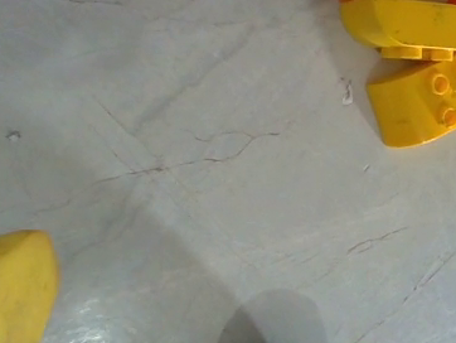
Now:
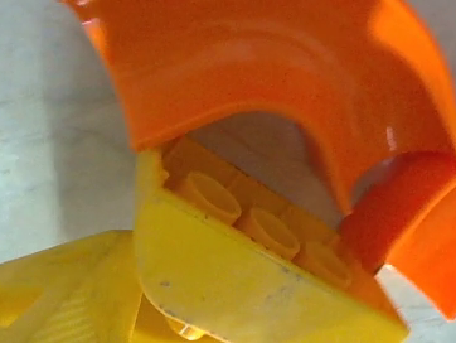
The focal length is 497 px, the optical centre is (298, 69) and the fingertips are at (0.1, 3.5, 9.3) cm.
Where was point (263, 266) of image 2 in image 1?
[429, 7]
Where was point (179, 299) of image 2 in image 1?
[406, 35]
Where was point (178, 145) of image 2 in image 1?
out of view
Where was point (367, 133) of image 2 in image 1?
out of view
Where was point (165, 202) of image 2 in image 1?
out of view
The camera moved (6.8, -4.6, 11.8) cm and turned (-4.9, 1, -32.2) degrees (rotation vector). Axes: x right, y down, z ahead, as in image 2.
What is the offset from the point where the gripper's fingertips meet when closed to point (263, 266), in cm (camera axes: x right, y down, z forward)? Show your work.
Same point in image 1: (429, 7)
Lens distortion: small
Without the rotation = (429, 7) rotated by (4.9, -1, 32.2) degrees = (446, 44)
Parallax in y = 44 - 266 = -222 px
Pixels from centre = 44 - 69 = -25 px
Depth = (focal length · move down - pixels from centre · move ahead) / parallax = (497 · (-4.6) - (-25) · 11.8) / (-222) = (-2286.2 - (-295)) / (-222) = -1991.2 / (-222) = 9.0 cm
Right of the camera = (x - centre x) · depth / focal length = (263 - 298) · 9.0 / 497 = -0.6 cm
Down from the camera = (y - centre y) · depth / focal length = (266 - 69) · 9.0 / 497 = 3.6 cm
Offset = (right, down, depth) - fingertips = (-0.6, 3.6, 9.0) - (0.1, 3.5, 9.3) = (-0.7, 0.1, -0.3) cm
Between the fingers? yes
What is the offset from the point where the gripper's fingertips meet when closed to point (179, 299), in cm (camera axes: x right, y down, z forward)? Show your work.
Same point in image 1: (406, 35)
Lens distortion: small
Without the rotation = (406, 35) rotated by (4.9, -1, 32.2) degrees = (411, 55)
Parallax in y = 55 - 299 = -244 px
Pixels from centre = 55 - 69 = -14 px
Depth = (focal length · move down - pixels from centre · move ahead) / parallax = (497 · (-4.6) - (-14) · 11.8) / (-244) = (-2286.2 - (-165.2)) / (-244) = -2121 / (-244) = 8.7 cm
Right of the camera = (x - centre x) · depth / focal length = (179 - 298) · 8.7 / 497 = -2.1 cm
Down from the camera = (y - centre y) · depth / focal length = (299 - 69) · 8.7 / 497 = 4.0 cm
Offset = (right, down, depth) - fingertips = (-2.1, 4.0, 8.7) - (0.1, 3.5, 9.3) = (-2.2, 0.5, -0.6) cm
Between the fingers? maybe
